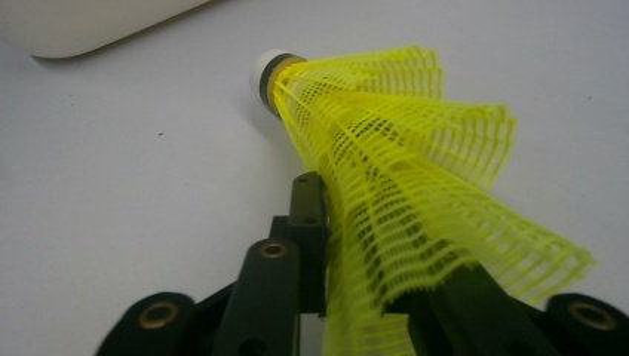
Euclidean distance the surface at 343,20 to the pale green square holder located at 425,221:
can't see any pale green square holder
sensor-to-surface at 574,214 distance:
12.7 cm
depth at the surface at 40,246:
12.3 cm
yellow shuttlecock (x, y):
401,184
